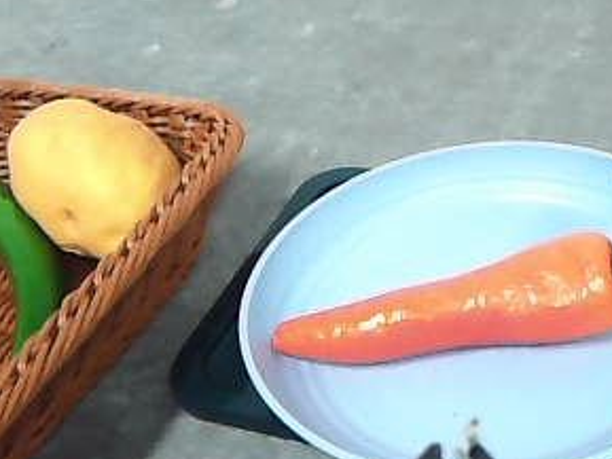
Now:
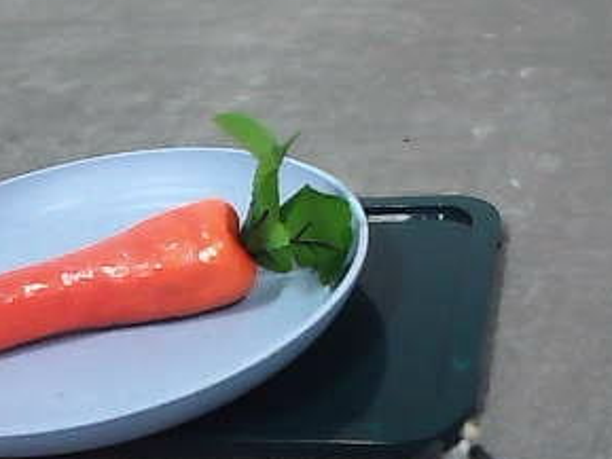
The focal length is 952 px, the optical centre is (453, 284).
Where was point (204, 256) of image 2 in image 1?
[586, 293]
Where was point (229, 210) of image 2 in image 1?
[608, 244]
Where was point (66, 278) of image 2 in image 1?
[461, 303]
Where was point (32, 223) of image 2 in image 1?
[403, 211]
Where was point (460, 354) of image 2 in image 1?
out of view
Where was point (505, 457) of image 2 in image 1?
out of view
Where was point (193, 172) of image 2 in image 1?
[553, 172]
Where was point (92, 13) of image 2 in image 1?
out of view
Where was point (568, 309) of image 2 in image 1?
out of view
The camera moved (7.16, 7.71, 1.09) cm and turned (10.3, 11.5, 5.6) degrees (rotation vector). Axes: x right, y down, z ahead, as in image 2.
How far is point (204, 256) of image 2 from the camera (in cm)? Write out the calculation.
Same point in image 1: (586, 293)
Lens distortion: small
Corrected for the turn = (586, 293) rotated by (-10.3, -11.5, -5.6) degrees = (403, 462)
Shift in y = 462 - 256 = 206 px
Pixels from centre = 462 - 284 = 178 px
Depth = (focal length * move down - pixels from centre * move ahead) / shift = (952 * 7.71 - 178 * 1.09) / 206 = (7339.92 - 194.02) / 206 = 7145.9 / 206 = 34.7 cm
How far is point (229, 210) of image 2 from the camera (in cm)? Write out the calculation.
Same point in image 1: (608, 244)
Lens distortion: small
Corrected for the turn = (608, 244) rotated by (-10.3, -11.5, -5.6) degrees = (420, 410)
Shift in y = 410 - 210 = 200 px
Pixels from centre = 410 - 284 = 126 px
Depth = (focal length * move down - pixels from centre * move ahead) / shift = (952 * 7.71 - 126 * 1.09) / 200 = (7339.92 - 137.34) / 200 = 7202.58 / 200 = 36.0 cm
